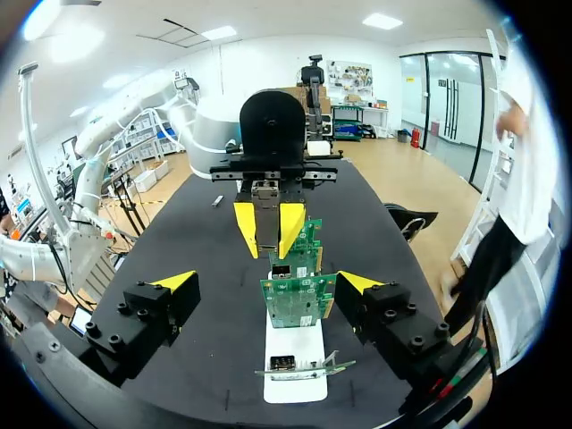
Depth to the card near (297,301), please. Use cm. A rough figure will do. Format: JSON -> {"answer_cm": 17}
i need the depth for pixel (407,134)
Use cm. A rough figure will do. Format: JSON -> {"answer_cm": 326}
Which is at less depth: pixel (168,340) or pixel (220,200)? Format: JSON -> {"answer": "pixel (168,340)"}
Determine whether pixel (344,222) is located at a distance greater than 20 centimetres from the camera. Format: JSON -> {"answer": true}
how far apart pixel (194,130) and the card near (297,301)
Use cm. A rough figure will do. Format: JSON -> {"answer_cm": 34}
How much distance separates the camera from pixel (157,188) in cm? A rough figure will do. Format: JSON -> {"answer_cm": 261}
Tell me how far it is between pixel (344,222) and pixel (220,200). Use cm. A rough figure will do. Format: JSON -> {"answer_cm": 35}
